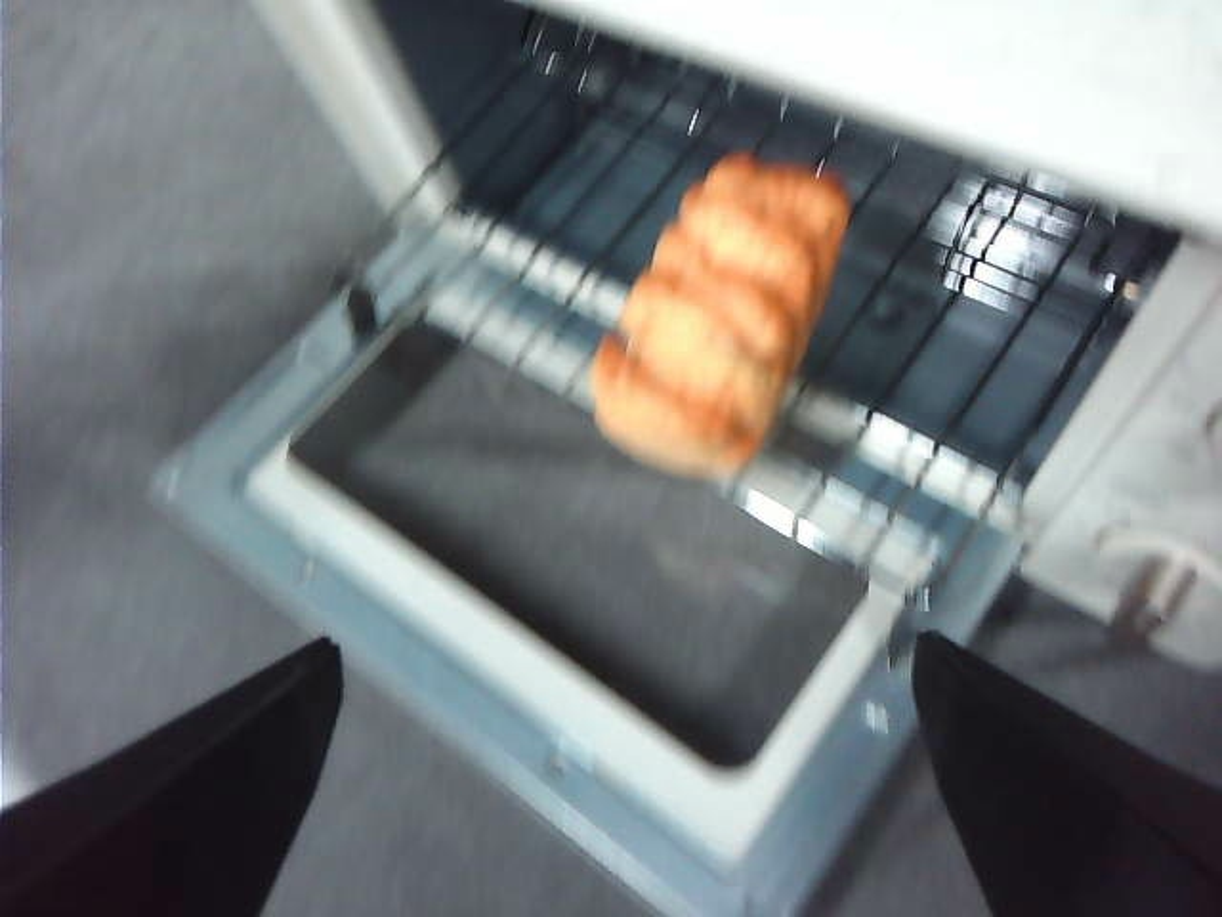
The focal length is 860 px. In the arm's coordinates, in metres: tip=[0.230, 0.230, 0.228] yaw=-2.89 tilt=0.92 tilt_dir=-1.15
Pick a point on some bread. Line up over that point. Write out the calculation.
Bread: at (697, 362)
Going straight down, the gripper lands at: (742, 828)
Error right in the picture ≈ 0.002 m
Error up in the picture ≈ 0.112 m
Picture right, in the arm's axes = (cos(yaw), sin(yaw)) = (cos(-2.89), sin(-2.89)) = (-0.969, -0.249)
Picture up, in the arm's axes = (-sin(yaw), cos(yaw)) = (0.249, -0.969)
Move = error right * picture right + error up * picture up = 0.002 * (-0.969, -0.249) + 0.112 * (0.249, -0.969) = (0.026, -0.109) m
New position = tip + move = (0.230, 0.230) + (0.026, -0.109) = (0.256, 0.121) m
Length of the move = sqrt(0.026^2 + (-0.109)^2) = 0.112 m
Lined up to begin with (within 0.02 m)? 0.112 >= 0.02, so no
